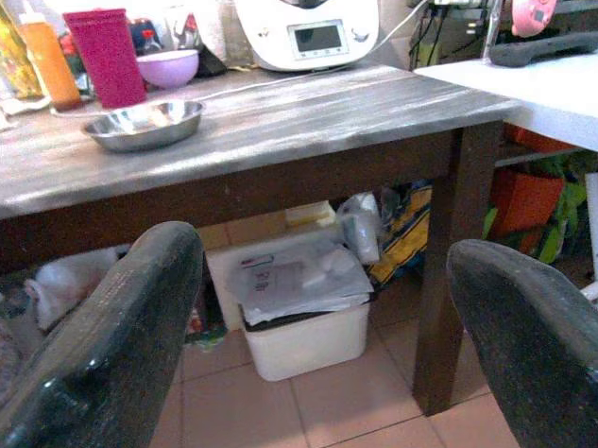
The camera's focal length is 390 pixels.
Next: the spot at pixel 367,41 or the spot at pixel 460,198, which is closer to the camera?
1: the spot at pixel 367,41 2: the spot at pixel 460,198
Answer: 2: the spot at pixel 460,198
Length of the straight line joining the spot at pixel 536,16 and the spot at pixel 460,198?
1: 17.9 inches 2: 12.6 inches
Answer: 1: 17.9 inches
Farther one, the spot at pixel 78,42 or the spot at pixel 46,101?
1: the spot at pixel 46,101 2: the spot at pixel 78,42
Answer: 1: the spot at pixel 46,101
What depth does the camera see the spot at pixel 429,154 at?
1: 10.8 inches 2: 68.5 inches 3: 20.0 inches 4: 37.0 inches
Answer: 3: 20.0 inches
